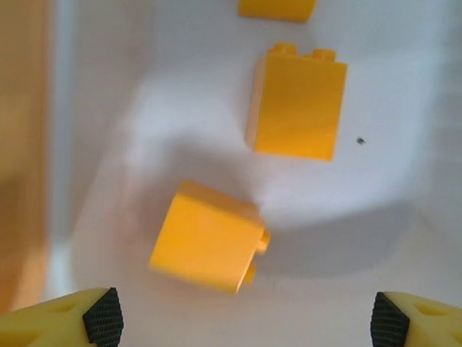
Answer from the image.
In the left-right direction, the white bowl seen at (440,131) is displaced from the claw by 91 millimeters to the right.
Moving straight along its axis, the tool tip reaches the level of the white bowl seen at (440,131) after 97 millimeters.
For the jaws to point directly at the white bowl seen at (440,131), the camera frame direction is up.
